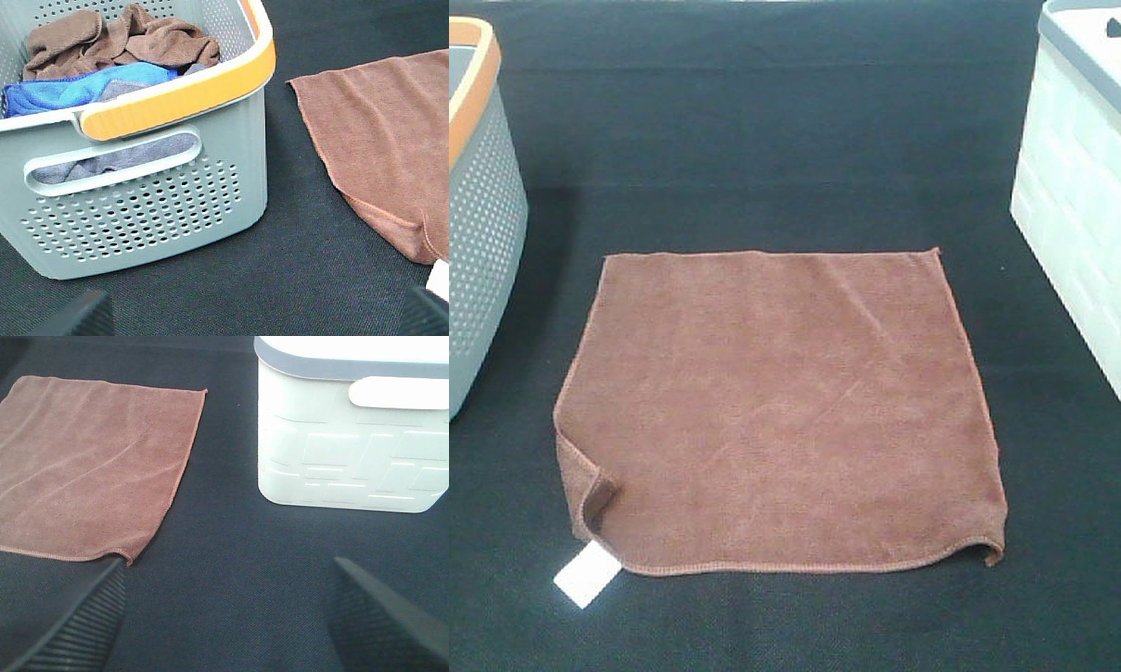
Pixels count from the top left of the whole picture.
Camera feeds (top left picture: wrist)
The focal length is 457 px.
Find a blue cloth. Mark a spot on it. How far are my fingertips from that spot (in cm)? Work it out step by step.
Where the fingertips would meet: at (255, 321), depth ≈ 12.1 cm
Blue cloth: at (73, 88), depth ≈ 49.8 cm
Forward = object depth − fingertip depth = 49.8 − 12.1 = 37.7 cm
Right of the fingertips ≈ -19.7 cm
Down from the fingertips ≈ -15.4 cm
Distance = √(forward² + right² + down²) = √(37.7² + (-19.7)² + (-15.4)²) = 45.2 cm
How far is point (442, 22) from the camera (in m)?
0.68
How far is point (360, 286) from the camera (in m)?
0.40
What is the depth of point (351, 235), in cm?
43.9
